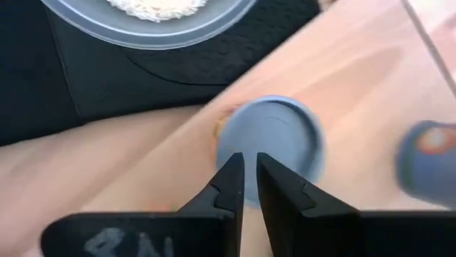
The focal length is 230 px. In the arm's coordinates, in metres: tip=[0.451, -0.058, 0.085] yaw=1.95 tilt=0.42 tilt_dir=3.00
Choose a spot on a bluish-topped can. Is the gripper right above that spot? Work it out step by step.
Bluish-topped can: pixel (277, 139)
Going straight down, the gripper lands at: (226, 155)
Gap right in the picture ≈ 0.025 m
Gap up in the picture ≈ 0.012 m
Picture right, in the arm's axes = (cos(yaw), sin(yaw)) = (cos(1.95), sin(1.95)) = (-0.370, 0.929)
Picture up, in the arm's axes = (-sin(yaw), cos(yaw)) = (-0.929, -0.370)
Move = gap right * picture right + gap up * picture up = 0.025 * (-0.370, 0.929) + 0.012 * (-0.929, -0.370) = (-0.020, 0.019) m
New position = tip + move = (0.451, -0.058) + (-0.020, 0.019) = (0.431, -0.039) m
Length of the move = sqrt((-0.020)^2 + 0.019^2) = 0.028 m
Lined up (within 0.02 m)? 0.028 >= 0.02, so no
